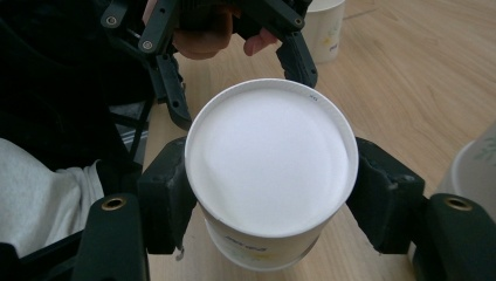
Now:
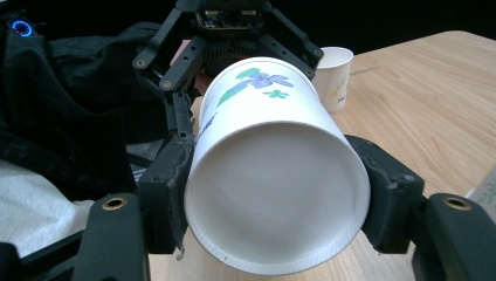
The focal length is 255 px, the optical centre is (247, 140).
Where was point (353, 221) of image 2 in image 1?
[337, 190]
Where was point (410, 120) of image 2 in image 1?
[406, 67]
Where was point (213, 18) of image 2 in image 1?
out of view
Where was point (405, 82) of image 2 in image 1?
[403, 25]
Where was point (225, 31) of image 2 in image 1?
moved
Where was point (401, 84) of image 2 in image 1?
[399, 28]
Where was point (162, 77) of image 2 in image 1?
moved
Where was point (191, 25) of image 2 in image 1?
moved
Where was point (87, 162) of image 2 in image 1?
[68, 127]
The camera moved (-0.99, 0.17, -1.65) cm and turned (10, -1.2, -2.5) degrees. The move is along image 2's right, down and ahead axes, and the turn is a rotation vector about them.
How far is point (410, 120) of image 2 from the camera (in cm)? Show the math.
Match in image 1: (406, 67)
Lens distortion: small
Without the rotation = (406, 67) rotated by (-10, 1.2, 2.5) degrees = (410, 120)
Parallax in x = 410 - 410 = 0 px, too small to triangulate
Estimated depth: about 33.8 cm
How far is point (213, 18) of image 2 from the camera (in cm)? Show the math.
Match in image 1: out of view, so can't triangulate
Estimated depth: about 18.5 cm
